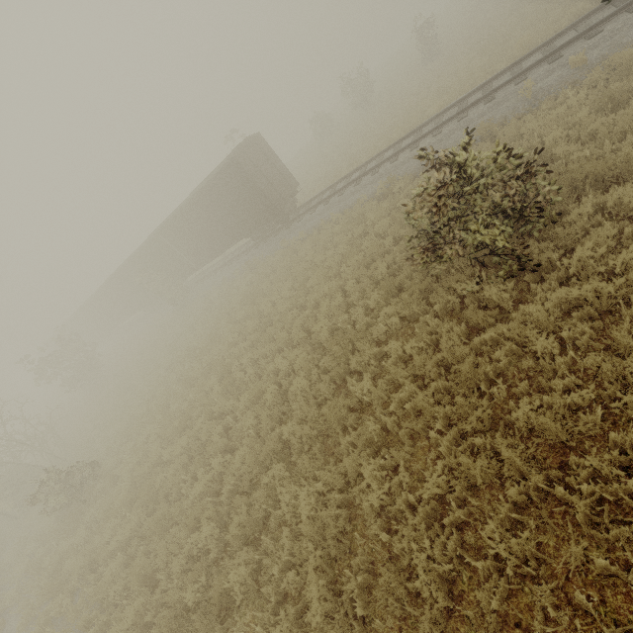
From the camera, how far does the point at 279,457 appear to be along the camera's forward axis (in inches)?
298

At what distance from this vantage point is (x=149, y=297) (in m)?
28.5

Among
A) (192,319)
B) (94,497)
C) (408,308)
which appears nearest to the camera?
(408,308)

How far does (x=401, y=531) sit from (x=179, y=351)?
1552 centimetres

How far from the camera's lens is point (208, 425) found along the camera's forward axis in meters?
9.91

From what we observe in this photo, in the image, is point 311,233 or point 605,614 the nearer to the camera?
point 605,614

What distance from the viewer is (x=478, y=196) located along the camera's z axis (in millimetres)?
5922

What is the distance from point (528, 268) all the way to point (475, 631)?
5648 millimetres

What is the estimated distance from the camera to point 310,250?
1430 centimetres

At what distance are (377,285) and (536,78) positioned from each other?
9274 mm

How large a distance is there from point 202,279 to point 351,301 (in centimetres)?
1943

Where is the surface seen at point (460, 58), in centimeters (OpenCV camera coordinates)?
(887, -1587, 1950)

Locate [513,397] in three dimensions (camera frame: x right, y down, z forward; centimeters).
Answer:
(328, 134, 525)

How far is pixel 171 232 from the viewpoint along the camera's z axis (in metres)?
21.6

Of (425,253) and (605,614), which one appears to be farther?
(425,253)

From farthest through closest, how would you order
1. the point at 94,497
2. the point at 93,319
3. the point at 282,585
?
the point at 93,319 > the point at 94,497 > the point at 282,585

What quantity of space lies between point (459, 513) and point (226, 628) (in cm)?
492

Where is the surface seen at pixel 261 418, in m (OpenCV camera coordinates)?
(-1.48, 2.76, 8.54)

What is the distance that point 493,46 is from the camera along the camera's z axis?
695 inches

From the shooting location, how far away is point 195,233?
21.1 metres

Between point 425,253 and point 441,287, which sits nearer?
point 425,253

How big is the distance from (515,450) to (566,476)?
0.63 metres

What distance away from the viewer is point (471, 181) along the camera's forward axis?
5.74m
